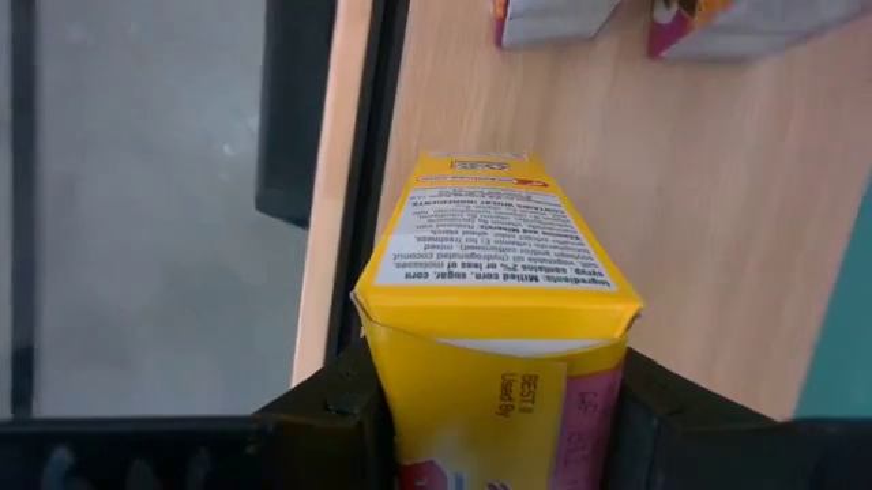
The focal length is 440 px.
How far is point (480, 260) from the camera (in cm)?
7.3
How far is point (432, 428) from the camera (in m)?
0.068
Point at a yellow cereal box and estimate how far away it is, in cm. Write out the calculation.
Pixel: (497, 300)
Edges: (364, 322), (630, 322)
Size in the image = 630 - 364 = 266 px
Physical size ≈ 3.8 cm
Depth = focal length * physical size / size in the image = 440 * 3.8 / 266 = 6.3 cm
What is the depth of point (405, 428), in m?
0.069
